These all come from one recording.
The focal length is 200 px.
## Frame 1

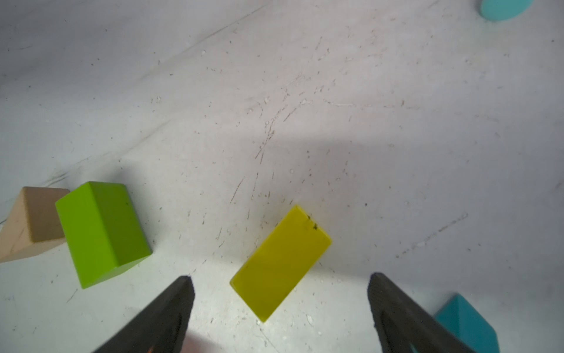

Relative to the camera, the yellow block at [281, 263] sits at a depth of 11.7 cm.
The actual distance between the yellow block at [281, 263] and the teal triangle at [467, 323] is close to 11.4 cm.
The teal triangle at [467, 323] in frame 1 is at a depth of 11.5 cm.
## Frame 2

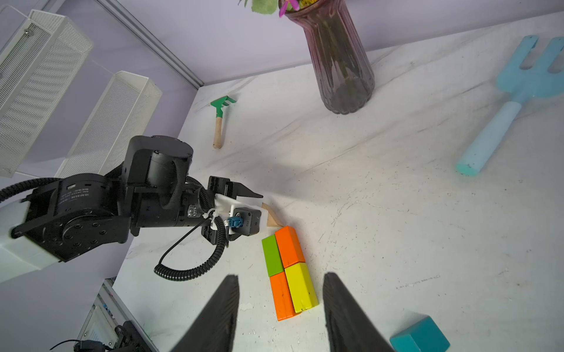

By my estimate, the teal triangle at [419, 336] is 23.0 cm from the camera.
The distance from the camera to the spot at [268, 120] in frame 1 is 15.9 cm.
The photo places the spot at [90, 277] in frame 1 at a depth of 12.7 cm.
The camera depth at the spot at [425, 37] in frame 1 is 15.2 cm.
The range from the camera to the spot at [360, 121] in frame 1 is 15.0 cm.
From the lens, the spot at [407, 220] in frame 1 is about 13.8 cm away.
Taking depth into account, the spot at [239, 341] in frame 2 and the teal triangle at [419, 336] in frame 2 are 28.6 cm apart.
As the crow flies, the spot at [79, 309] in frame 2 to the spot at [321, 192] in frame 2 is 81.9 cm.
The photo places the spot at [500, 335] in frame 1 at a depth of 12.4 cm.
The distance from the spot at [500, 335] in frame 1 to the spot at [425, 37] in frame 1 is 19.6 cm.
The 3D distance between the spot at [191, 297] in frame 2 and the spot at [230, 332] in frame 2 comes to 44.4 cm.
